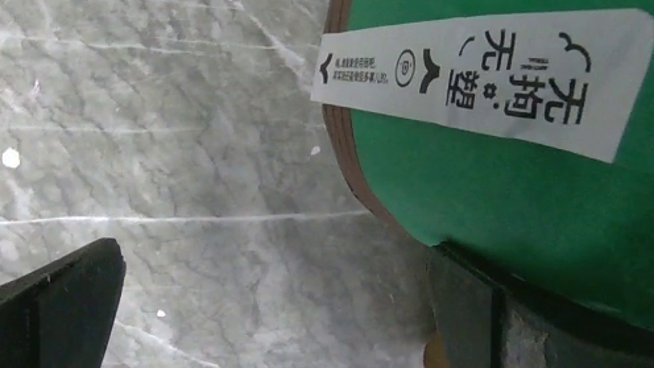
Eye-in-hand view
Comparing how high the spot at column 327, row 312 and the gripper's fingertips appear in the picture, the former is lower.
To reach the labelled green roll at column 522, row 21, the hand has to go right.
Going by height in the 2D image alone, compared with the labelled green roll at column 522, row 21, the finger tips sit lower.
